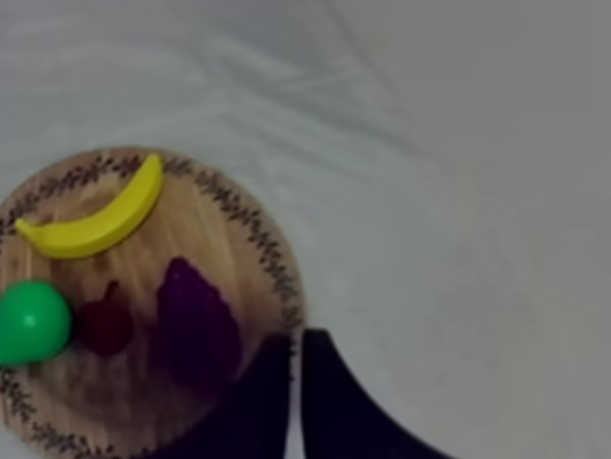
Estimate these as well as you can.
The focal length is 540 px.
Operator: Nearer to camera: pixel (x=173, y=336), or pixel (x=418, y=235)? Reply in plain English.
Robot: That would be pixel (x=173, y=336).
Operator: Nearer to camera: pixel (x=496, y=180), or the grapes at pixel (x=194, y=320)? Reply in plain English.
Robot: That would be the grapes at pixel (x=194, y=320).
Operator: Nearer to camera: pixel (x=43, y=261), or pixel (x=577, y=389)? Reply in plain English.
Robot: That would be pixel (x=43, y=261).
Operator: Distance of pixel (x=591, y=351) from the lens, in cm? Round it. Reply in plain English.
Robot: 49 centimetres.
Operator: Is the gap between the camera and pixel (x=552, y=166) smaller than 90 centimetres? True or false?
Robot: true
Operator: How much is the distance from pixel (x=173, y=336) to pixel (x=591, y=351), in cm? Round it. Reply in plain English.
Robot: That's roughly 41 centimetres.
